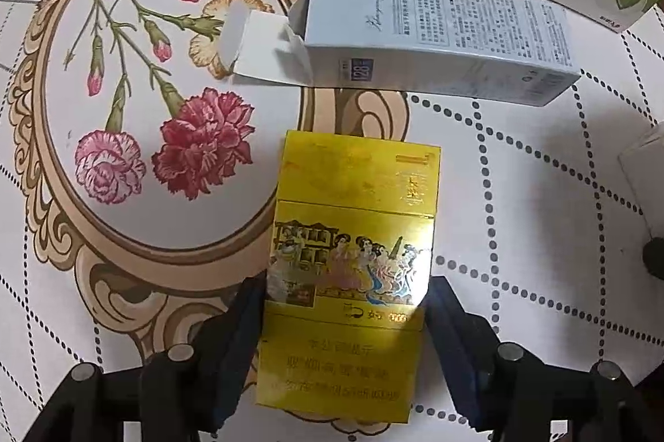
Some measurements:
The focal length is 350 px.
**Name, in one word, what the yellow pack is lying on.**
Tablecloth

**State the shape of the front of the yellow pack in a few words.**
An upright rectangle

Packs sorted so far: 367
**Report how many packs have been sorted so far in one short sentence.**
So far, 367 packs have been sorted.

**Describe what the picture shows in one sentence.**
A black two-fingered gripper is positioned around a shiny yellow pack on a floral-patterned tablecloth, with other boxes near the edges.

**Judging by the image, how wide do you think the yellow cigarette pack at 350,267 is in inches? Digits only.**
1.9

